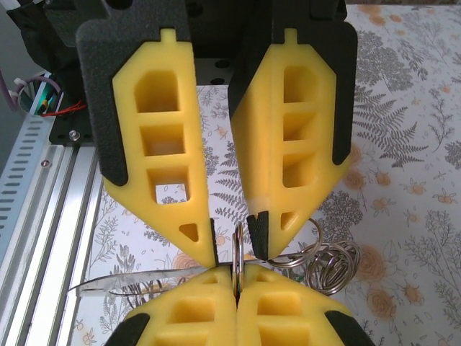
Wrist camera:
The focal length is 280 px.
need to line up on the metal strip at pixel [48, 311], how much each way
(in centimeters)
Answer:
left: 18.7 / down: 17.5
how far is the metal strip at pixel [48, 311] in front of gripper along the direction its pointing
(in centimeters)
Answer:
12.8
